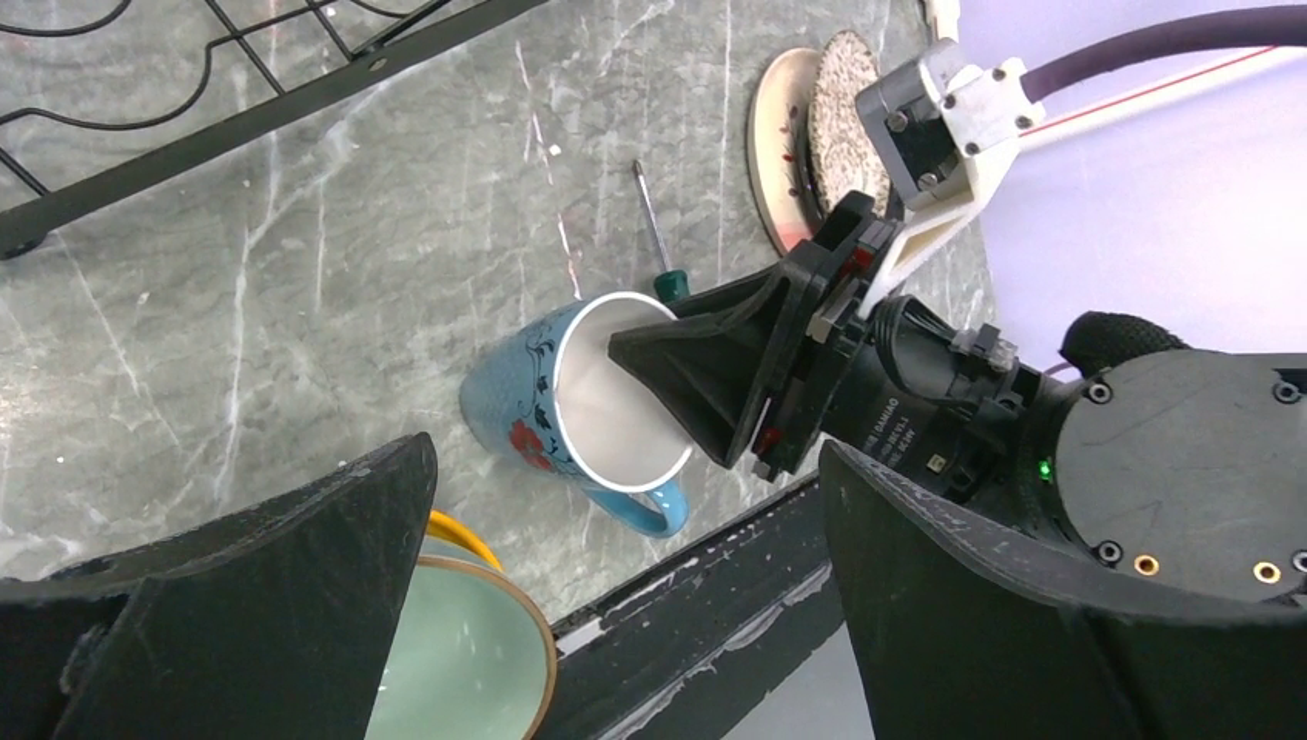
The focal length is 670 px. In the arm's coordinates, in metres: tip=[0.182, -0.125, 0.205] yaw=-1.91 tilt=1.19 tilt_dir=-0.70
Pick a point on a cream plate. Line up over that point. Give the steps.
Cream plate: at (779, 139)
Where the gripper would land: (345, 465)
Gap right in the picture: about 0.294 m
Gap up in the picture: about 0.258 m
Picture right, in the arm's axes = (cos(yaw), sin(yaw)) = (cos(-1.91), sin(-1.91)) = (-0.333, -0.943)
Picture up, in the arm's axes = (-sin(yaw), cos(yaw)) = (0.943, -0.333)
Move = gap right * picture right + gap up * picture up = 0.294 * (-0.333, -0.943) + 0.258 * (0.943, -0.333) = (0.145, -0.363) m
Target = tip + move = (0.182, -0.125) + (0.145, -0.363) = (0.327, -0.488) m
Length of the move = sqrt(0.145^2 + (-0.363)^2) = 0.391 m
Already lined up (within 0.02 m)? 0.391 >= 0.02, so no
